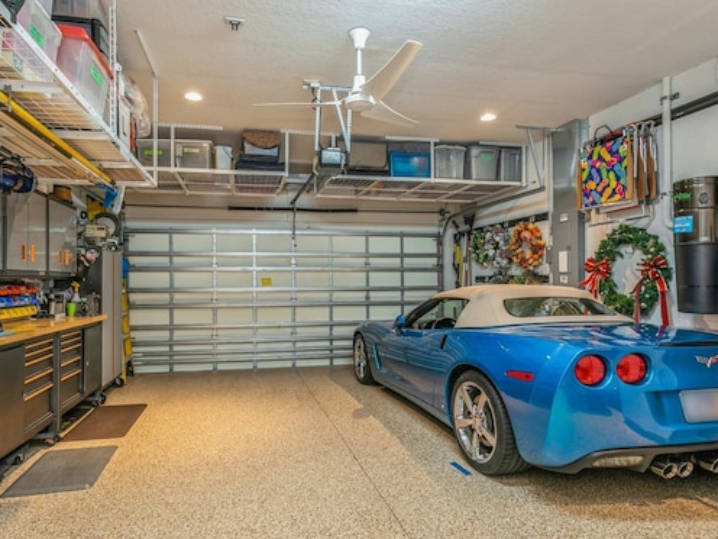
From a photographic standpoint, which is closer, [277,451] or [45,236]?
[277,451]

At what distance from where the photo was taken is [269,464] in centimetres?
273

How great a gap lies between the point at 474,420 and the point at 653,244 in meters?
2.42

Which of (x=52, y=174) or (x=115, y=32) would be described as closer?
(x=115, y=32)

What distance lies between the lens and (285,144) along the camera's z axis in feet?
15.0

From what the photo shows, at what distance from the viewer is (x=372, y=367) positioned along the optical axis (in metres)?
4.77

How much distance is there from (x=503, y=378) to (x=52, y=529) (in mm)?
2544

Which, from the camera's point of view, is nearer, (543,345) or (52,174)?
(543,345)

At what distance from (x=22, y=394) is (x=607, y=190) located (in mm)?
5266

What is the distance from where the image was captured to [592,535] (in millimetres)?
2051

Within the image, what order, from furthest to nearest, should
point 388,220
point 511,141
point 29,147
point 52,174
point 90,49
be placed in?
point 388,220
point 511,141
point 52,174
point 29,147
point 90,49

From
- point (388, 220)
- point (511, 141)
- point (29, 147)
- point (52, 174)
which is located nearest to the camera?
point (29, 147)

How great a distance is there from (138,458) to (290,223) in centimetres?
425

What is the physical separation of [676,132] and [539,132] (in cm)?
154

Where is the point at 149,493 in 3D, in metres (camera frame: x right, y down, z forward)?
(-1.25, 1.33, 2.30)

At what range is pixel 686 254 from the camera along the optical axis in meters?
3.31

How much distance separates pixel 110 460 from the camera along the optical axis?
8.98ft

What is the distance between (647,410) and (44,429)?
13.4 feet

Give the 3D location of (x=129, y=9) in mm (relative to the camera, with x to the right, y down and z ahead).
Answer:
(-1459, -1644, 2437)

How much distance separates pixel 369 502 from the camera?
89.8 inches

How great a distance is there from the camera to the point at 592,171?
4382 mm

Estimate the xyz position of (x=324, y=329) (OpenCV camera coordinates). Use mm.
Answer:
(-587, 980, 6563)

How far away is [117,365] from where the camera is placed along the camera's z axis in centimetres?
476
